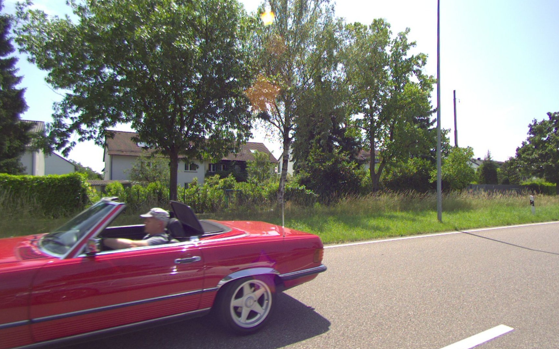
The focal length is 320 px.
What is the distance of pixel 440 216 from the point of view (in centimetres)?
1204

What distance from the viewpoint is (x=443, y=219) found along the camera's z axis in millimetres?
11626

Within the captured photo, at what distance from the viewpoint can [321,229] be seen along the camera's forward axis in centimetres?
373

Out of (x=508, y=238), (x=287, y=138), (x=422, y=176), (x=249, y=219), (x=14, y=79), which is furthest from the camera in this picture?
(x=422, y=176)

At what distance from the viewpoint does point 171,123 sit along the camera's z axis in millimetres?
13679

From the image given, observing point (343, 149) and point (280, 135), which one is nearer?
point (280, 135)

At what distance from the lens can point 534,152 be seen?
34.4m

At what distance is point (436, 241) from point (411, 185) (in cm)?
2082

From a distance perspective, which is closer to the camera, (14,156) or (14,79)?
(14,156)

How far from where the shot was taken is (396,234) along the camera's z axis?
9195 millimetres

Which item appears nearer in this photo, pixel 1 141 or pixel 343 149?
pixel 1 141

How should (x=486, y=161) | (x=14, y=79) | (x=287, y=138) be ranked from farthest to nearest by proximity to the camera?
(x=486, y=161)
(x=14, y=79)
(x=287, y=138)

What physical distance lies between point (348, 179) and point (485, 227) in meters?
12.8

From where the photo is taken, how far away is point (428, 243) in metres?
8.03

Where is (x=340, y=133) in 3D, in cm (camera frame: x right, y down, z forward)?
(520, -336, 2758)

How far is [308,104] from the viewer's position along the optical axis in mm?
13752

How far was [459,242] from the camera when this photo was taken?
8.19 meters

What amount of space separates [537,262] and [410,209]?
8.49 metres

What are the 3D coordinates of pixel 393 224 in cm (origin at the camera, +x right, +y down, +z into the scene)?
(361, 153, 1023)

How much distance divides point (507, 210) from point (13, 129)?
29407 mm

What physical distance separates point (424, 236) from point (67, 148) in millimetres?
12199

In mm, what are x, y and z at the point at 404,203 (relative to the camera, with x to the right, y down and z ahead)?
(6264, 1406, 16142)

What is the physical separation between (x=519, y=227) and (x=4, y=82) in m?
28.1
